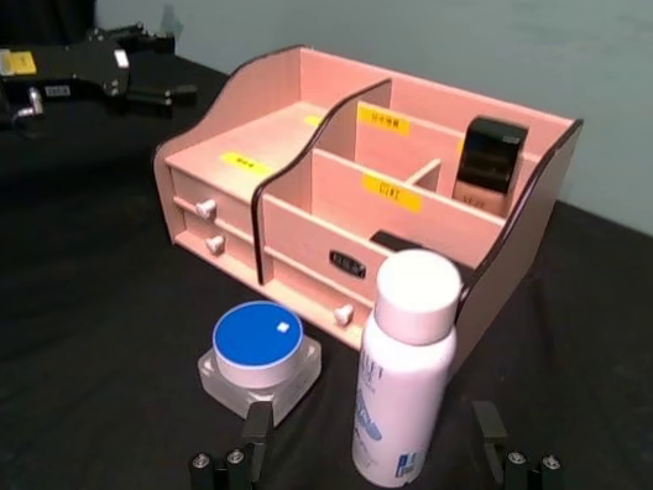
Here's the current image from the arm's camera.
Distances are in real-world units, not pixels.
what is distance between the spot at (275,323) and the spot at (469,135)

6.9 inches.

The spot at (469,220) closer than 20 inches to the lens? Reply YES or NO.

YES.

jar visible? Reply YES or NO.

YES.

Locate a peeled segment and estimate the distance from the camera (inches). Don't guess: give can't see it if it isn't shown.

can't see it

